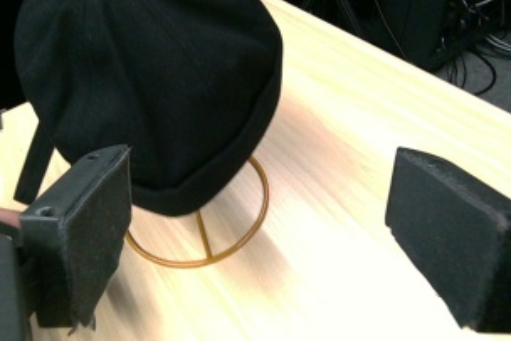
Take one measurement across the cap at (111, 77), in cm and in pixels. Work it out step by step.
Actual size: about 15.9 cm
Endpoints: (19, 77), (281, 77)
Apparent size = 281 - 19 = 262 px
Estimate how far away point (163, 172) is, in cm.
20.1
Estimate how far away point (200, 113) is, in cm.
19.7
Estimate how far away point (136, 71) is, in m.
0.188
